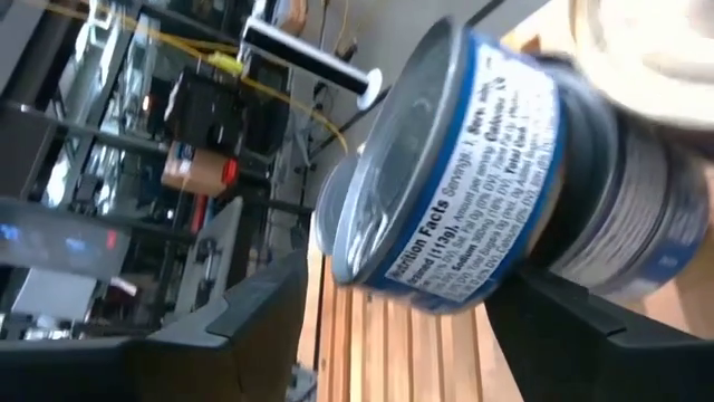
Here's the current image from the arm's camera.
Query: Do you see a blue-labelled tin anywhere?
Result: yes
